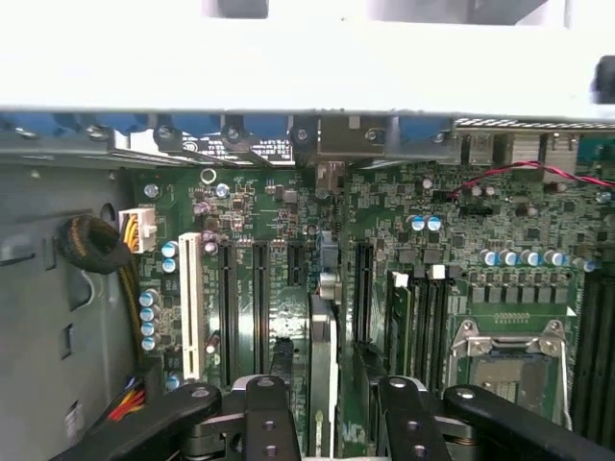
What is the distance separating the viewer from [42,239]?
155 millimetres

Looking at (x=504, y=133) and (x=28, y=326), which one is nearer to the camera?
(x=28, y=326)

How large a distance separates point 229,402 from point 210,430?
1.0cm

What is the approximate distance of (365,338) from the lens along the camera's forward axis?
231 millimetres

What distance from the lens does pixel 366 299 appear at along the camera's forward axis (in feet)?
0.75

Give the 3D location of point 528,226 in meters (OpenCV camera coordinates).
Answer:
(0.136, -0.005, 0.229)

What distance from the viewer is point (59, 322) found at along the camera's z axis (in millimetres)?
167

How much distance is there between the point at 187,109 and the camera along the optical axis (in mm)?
73

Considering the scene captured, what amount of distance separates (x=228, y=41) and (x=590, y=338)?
0.904ft

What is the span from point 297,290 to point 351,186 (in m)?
0.07

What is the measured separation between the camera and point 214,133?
111 mm

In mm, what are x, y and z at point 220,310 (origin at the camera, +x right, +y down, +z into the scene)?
(-53, 46, 231)

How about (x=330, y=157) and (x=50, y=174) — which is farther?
(x=50, y=174)

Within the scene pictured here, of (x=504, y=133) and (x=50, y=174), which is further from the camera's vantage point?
(x=504, y=133)

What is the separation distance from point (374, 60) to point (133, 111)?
47 millimetres

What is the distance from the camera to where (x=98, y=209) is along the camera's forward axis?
197 mm

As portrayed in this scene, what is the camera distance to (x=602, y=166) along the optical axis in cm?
22.5
